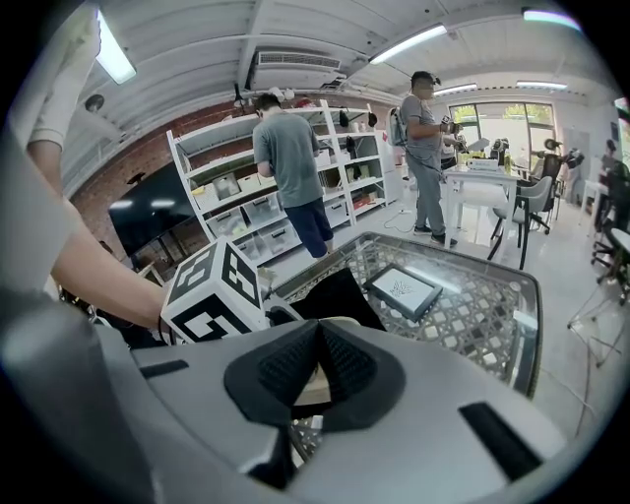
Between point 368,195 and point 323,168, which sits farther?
point 368,195

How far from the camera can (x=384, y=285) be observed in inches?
13.31

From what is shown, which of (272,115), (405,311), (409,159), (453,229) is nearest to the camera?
(405,311)

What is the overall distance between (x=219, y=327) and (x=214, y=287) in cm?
3.5

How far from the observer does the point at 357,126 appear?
2.071 metres

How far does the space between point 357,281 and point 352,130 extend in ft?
8.916

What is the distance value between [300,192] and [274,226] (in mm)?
938

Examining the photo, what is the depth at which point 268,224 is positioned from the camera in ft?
5.713

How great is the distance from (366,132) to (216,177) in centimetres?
253.7

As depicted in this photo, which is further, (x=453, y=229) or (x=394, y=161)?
(x=394, y=161)

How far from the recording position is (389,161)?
2658mm

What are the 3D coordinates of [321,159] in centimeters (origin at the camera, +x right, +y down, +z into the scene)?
(-0.1, -120.2, 184.5)

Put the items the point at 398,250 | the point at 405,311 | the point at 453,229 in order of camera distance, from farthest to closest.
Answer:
the point at 453,229 → the point at 398,250 → the point at 405,311

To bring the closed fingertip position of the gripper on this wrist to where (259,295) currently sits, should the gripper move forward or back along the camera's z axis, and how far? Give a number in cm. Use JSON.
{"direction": "forward", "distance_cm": 3.1}

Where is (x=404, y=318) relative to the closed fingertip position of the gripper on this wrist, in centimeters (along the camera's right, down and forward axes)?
(18.1, 9.5, 16.6)

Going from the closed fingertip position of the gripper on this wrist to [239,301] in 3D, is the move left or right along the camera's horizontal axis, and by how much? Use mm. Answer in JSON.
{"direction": "left", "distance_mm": 54}

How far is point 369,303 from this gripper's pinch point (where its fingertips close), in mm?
273

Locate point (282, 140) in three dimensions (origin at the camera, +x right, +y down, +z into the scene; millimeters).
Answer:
(-269, -738, 865)

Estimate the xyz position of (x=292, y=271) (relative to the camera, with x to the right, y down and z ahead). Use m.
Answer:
(-0.342, 0.275, 1.743)

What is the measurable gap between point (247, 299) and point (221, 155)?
253.3 centimetres

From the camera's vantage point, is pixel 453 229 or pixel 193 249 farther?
pixel 193 249

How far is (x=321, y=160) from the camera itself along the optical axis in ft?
6.074

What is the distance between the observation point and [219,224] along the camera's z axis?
4.882 ft

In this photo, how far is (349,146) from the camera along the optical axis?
2032mm

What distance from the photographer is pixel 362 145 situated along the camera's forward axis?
2527 mm

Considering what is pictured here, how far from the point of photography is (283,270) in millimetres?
1817

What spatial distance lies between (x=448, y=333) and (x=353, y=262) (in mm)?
334
